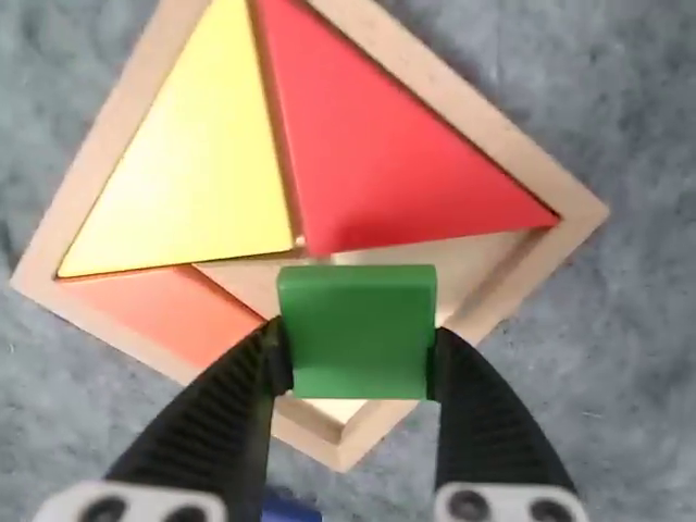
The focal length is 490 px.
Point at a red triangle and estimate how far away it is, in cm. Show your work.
Location: (381, 143)
Endpoints: (304, 232), (416, 99)
Size in pixels = √((416 − 304)² + (232 − 99)²) = 174 px
Real size ≈ 4.6 cm
Distance = focal length × real size ÷ size in pixels = 490 × 4.6 ÷ 174 = 13.0 cm
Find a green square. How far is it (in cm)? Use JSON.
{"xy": [358, 327], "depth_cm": 12.1}
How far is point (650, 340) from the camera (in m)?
0.162
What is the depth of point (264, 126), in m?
0.128
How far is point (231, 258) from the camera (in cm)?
14.3
